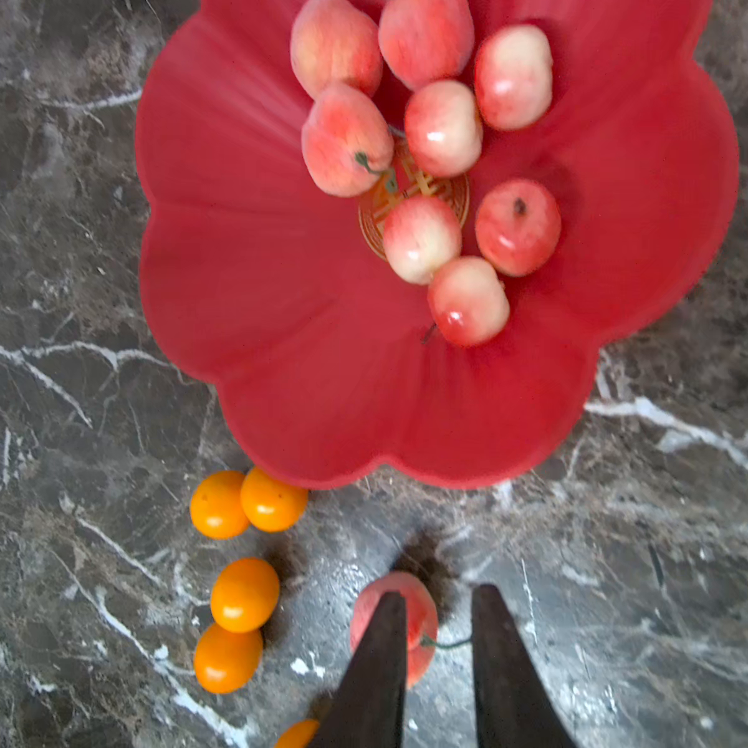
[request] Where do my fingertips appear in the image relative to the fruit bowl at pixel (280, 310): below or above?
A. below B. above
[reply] A.
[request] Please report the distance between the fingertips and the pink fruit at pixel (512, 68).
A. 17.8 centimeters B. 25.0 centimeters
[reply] A.
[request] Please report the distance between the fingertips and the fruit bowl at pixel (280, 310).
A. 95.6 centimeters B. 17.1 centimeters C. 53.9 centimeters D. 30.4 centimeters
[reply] B.
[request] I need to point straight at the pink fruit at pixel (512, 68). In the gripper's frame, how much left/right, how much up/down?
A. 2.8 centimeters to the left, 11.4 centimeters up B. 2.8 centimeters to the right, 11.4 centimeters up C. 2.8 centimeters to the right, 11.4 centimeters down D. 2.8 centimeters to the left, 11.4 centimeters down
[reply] B.
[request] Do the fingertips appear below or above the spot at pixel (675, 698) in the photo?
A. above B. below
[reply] A.
